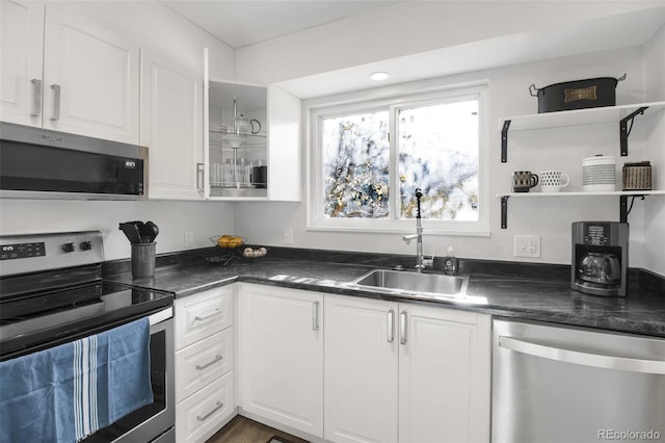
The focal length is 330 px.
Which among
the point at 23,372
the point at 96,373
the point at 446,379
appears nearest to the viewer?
the point at 23,372

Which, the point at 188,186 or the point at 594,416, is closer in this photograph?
the point at 594,416

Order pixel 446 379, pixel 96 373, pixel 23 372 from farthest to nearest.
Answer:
1. pixel 446 379
2. pixel 96 373
3. pixel 23 372

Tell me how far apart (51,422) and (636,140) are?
9.03ft

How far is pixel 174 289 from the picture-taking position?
1596mm

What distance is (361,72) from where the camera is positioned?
6.78ft

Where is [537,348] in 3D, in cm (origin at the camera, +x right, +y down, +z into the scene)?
(78, 49, 126)

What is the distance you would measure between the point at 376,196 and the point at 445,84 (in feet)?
2.78

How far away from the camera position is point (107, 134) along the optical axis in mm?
1560

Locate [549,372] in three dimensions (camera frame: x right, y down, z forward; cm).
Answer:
(85, 59, 129)

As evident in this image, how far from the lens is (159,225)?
2.14 meters

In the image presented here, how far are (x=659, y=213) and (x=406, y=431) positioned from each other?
5.03 feet

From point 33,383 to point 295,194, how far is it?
1.73 metres

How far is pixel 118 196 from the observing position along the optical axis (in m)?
1.58

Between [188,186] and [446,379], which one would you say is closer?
[446,379]

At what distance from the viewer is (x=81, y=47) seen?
1.47 meters

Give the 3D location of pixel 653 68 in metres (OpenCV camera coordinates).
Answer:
(1.55, -0.74, 1.59)

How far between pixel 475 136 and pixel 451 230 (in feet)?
2.03

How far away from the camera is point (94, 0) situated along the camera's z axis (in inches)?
67.2

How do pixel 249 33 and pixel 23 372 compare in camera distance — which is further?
pixel 249 33

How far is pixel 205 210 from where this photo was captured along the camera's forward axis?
250cm

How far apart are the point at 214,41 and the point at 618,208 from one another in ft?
8.85

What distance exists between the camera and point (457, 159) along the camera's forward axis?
7.13ft
